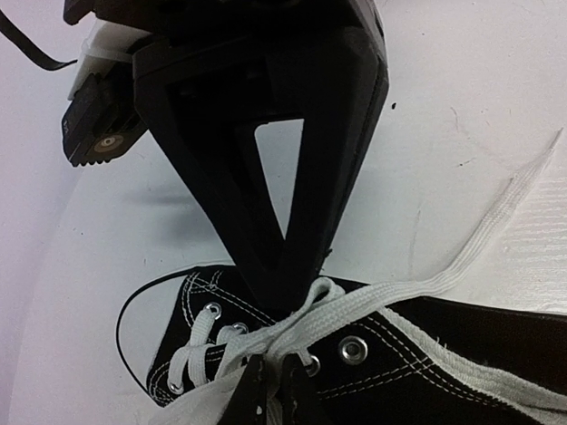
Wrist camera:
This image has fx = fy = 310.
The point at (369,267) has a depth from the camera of 14.0 centimetres.
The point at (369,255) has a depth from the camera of 14.3 centimetres.
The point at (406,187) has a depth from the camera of 14.7 centimetres.
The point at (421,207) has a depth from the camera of 13.9 centimetres.
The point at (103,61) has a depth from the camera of 10.0 centimetres.
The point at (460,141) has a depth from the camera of 14.0 centimetres.
